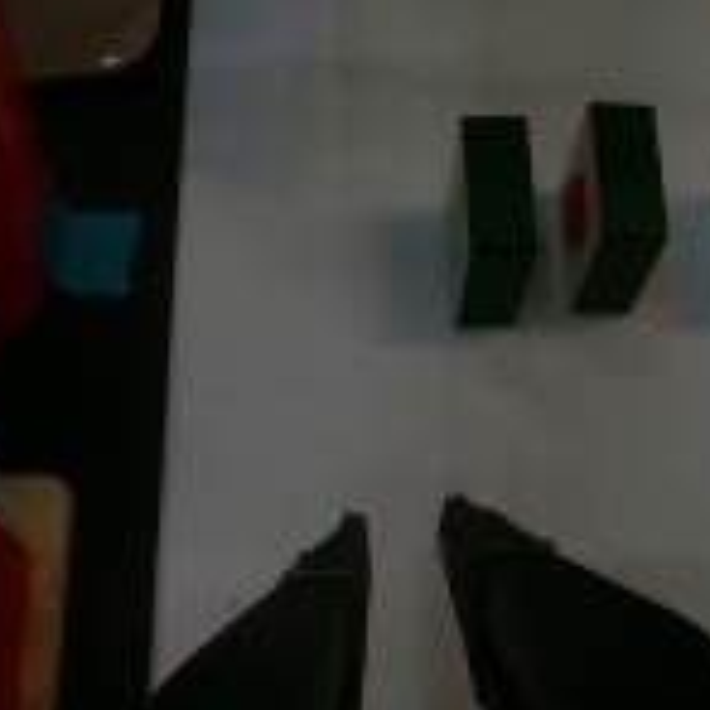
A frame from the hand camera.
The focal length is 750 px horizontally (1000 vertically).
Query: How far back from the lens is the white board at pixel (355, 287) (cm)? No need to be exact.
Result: 25 centimetres
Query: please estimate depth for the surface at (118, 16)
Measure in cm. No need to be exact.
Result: 29 centimetres
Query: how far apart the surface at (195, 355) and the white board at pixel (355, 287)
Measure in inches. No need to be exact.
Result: 2 inches
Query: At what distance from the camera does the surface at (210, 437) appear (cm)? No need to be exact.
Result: 23 centimetres
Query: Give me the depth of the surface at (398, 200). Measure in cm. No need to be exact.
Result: 26 centimetres
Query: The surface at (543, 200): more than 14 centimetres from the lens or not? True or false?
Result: true
